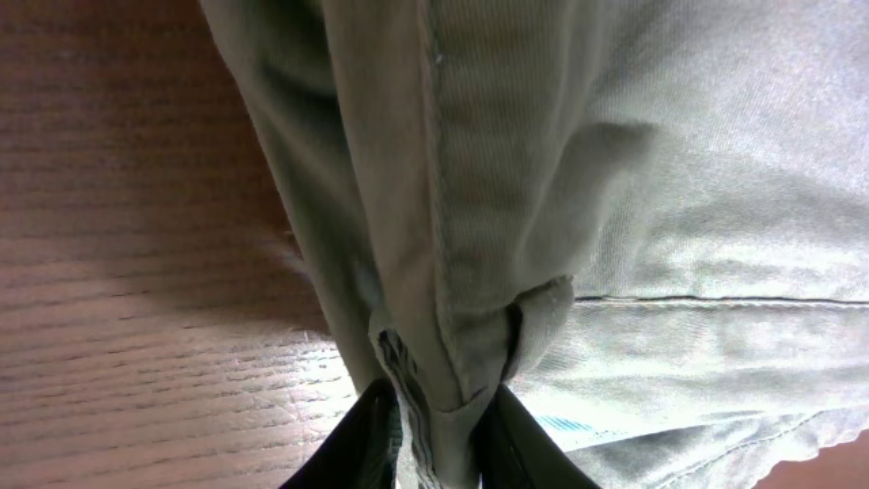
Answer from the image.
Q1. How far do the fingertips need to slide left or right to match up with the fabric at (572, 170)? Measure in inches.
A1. right by 1.1 inches

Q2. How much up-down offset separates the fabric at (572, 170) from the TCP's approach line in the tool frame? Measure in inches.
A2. up by 1.8 inches

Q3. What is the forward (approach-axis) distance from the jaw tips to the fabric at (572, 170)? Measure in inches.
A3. 0.7 inches

